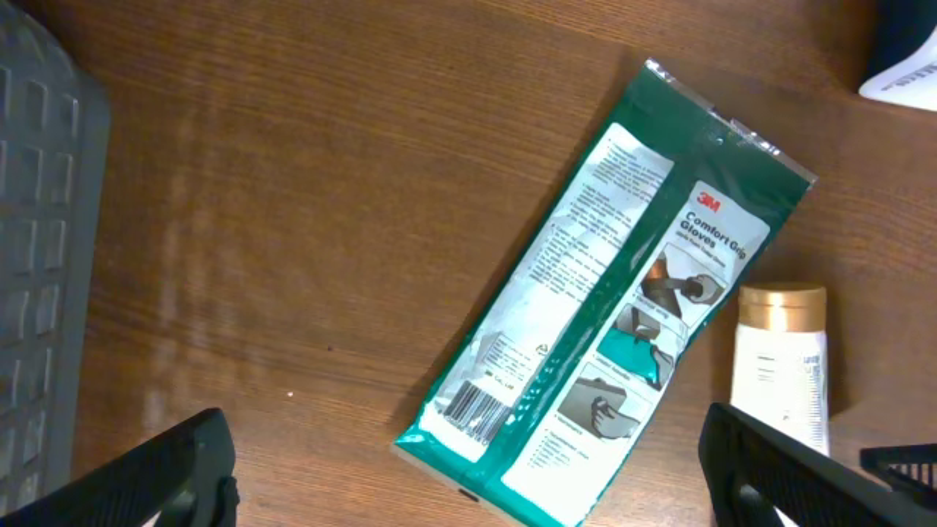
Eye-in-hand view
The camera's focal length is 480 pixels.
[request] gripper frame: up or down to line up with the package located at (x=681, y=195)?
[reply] Down
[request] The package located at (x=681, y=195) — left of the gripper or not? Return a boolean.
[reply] False
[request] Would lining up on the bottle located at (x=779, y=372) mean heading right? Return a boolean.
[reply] True
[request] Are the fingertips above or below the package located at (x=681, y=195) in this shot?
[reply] Below
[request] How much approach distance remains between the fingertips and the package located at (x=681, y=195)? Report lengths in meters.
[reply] 0.238 meters
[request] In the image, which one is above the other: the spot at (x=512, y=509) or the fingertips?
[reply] The fingertips
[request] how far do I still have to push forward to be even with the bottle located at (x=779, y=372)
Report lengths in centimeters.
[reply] 17.5 centimeters
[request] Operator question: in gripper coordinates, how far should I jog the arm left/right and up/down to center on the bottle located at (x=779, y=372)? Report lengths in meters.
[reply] 0.202 meters to the right and 0.127 meters down
